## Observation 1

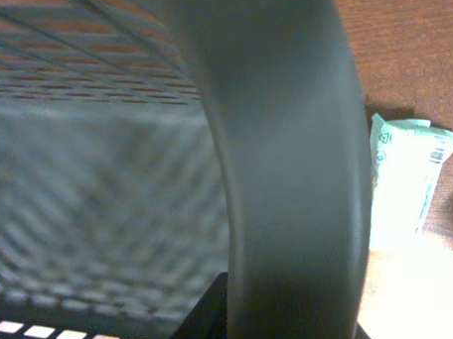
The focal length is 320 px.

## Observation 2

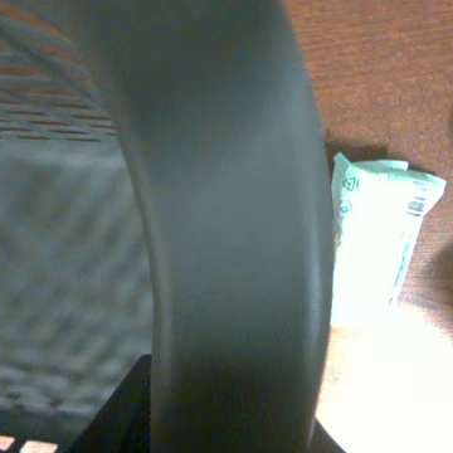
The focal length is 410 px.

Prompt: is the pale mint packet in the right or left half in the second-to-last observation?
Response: right

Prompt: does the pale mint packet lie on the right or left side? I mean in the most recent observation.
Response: right

